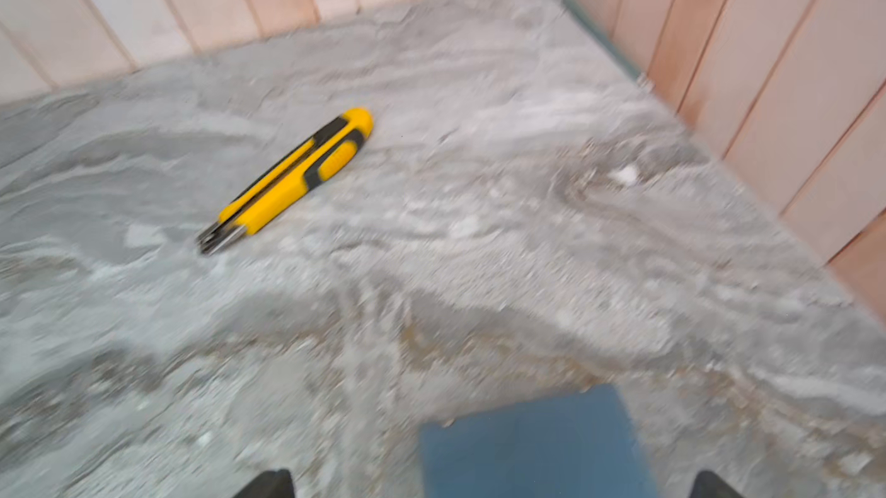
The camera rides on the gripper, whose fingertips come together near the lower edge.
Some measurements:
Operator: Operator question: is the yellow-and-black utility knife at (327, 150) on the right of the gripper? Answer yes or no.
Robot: no
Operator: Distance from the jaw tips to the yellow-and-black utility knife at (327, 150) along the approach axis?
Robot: Only counting the approach direction, the yellow-and-black utility knife at (327, 150) is forward of the fingertip plane by 26.1 centimeters.
